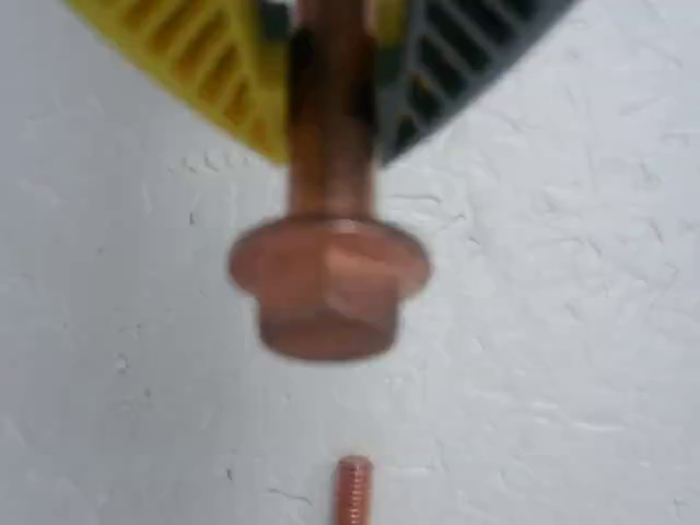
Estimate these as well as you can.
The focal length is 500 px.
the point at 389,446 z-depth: 241 mm.
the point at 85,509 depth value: 242 mm.
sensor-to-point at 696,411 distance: 237 mm.
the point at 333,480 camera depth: 239 mm.
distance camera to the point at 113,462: 246 mm.
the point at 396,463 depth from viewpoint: 239 mm.
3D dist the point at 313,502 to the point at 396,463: 44 mm.
